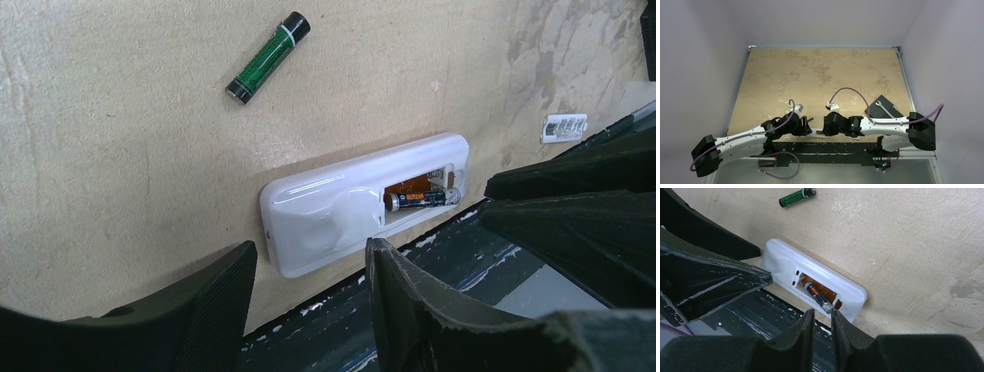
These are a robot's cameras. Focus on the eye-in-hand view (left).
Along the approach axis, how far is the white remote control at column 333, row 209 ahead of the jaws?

0.015 metres

